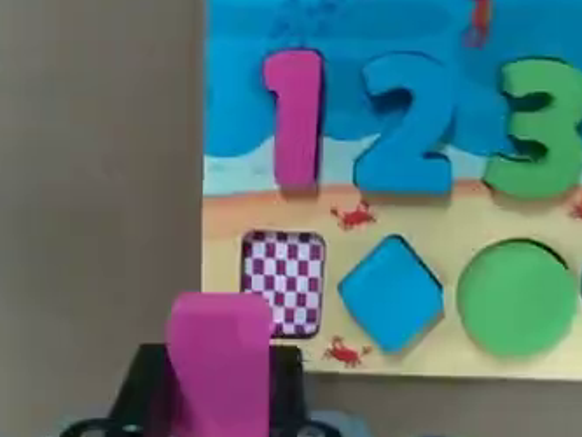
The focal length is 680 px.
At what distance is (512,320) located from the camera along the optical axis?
0.639ft

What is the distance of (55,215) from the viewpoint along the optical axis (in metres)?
0.201

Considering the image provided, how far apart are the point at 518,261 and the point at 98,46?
0.131m

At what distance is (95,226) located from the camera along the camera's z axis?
0.203m

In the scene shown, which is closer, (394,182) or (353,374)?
(394,182)

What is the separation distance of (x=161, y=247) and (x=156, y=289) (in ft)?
0.044

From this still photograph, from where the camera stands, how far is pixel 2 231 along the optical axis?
202 mm

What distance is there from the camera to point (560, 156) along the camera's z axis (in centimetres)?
17.9

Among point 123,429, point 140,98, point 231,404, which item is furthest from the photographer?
point 140,98

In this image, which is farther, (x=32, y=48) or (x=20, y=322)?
(x=20, y=322)

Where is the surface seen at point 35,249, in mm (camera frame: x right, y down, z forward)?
(-78, 9, 204)

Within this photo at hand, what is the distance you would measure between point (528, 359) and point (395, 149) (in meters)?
0.075

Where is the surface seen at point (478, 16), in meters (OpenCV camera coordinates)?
(0.047, -0.051, 0.171)

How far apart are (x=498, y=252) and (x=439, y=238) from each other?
0.017 metres

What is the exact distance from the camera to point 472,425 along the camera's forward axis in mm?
221

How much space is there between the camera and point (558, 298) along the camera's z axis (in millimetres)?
194

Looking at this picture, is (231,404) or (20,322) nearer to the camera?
(231,404)

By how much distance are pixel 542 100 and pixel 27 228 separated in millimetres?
151

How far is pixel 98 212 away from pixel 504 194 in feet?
0.381

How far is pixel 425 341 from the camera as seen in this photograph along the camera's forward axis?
19.8cm

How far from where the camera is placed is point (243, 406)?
147mm

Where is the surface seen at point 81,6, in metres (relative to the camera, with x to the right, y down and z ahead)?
(-0.059, -0.060, 0.184)

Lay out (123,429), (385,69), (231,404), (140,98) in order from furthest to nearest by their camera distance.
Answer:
1. (140,98)
2. (385,69)
3. (231,404)
4. (123,429)
